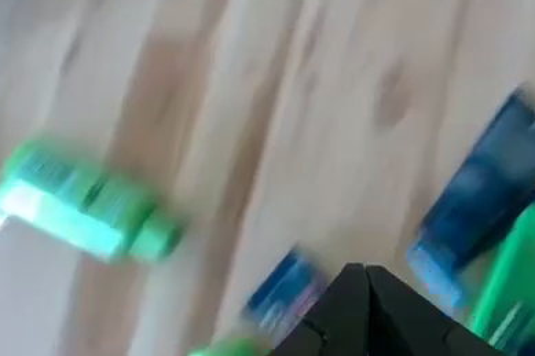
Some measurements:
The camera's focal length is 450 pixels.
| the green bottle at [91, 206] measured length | 4.0 inches |
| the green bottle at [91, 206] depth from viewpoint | 9.3 inches |
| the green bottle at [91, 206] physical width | 1.8 inches |
